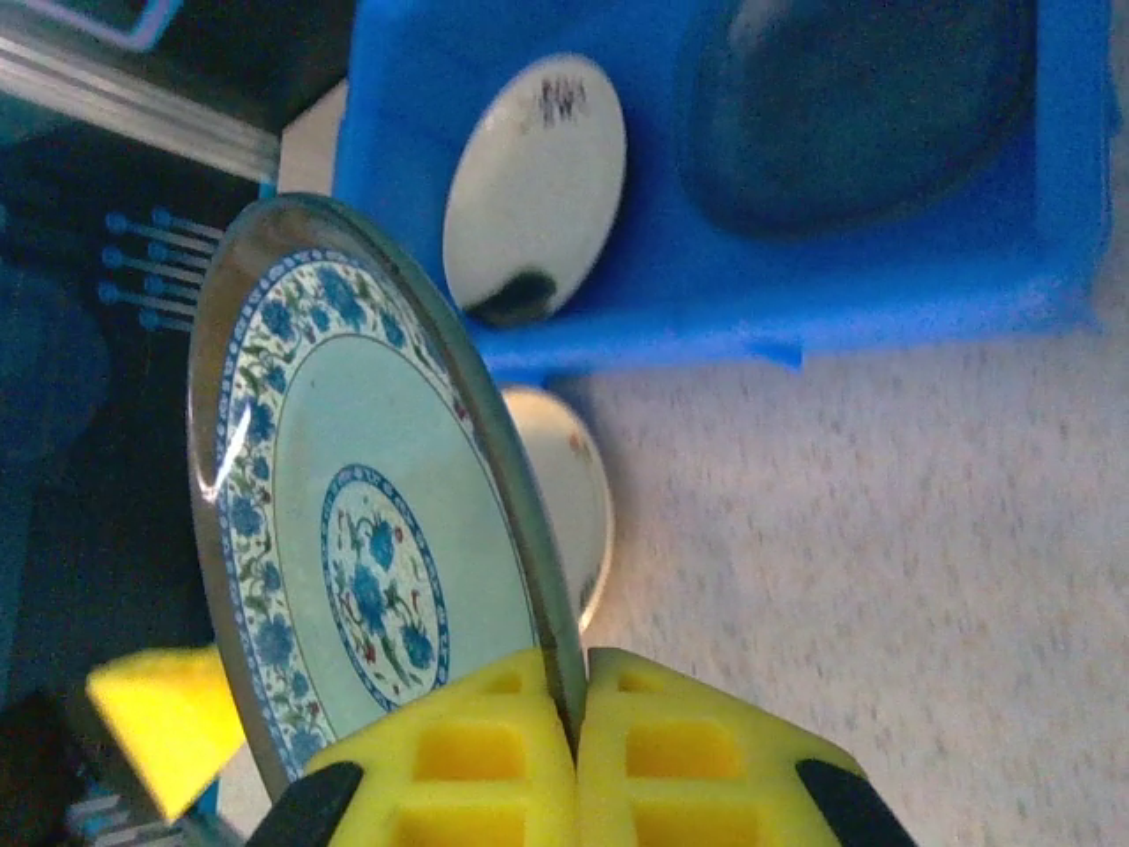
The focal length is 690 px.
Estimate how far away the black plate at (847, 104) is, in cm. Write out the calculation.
Actual span ≈ 13.3 cm
Edges: (690, 118), (1013, 118)
Apparent span = 1013 − 690 = 323 px
Depth = focal length × actual span ÷ apparent span = 690 × 13.3 ÷ 323 = 28.4 cm
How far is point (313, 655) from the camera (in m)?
0.169
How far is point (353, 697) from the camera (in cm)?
15.8
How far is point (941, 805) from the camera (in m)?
0.235
